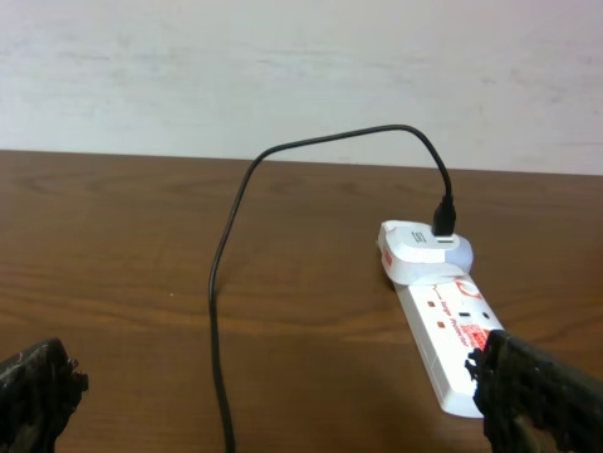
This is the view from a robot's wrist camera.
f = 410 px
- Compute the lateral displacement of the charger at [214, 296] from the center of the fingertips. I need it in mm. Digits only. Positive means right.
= -47
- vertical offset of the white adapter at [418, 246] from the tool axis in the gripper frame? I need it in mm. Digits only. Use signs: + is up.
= -81
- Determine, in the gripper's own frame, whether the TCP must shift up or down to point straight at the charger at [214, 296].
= down
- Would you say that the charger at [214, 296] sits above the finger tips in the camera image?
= yes
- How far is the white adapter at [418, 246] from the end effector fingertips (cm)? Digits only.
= 26.6
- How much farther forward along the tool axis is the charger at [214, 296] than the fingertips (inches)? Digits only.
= 8.9
